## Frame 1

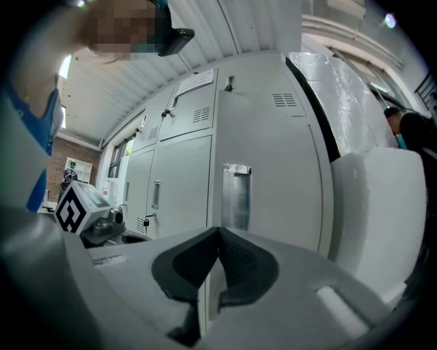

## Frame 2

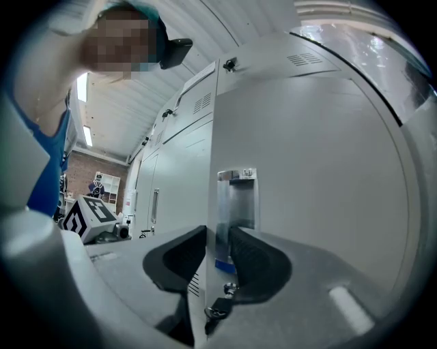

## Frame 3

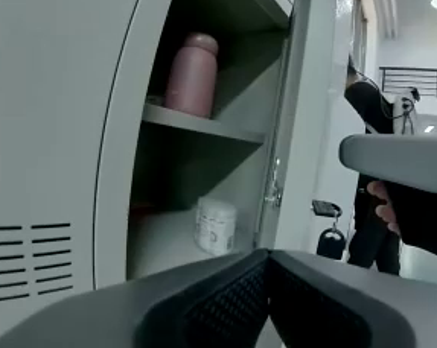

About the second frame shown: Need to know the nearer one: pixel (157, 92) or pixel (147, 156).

pixel (147, 156)

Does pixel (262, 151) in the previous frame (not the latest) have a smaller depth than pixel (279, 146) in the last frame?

yes

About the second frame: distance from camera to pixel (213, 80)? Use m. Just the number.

0.288

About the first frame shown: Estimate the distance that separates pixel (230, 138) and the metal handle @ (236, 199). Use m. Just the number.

0.087

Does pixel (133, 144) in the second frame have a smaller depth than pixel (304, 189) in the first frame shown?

no

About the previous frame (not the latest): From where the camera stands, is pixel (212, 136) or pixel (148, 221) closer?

pixel (212, 136)

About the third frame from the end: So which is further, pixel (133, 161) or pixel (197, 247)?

pixel (133, 161)

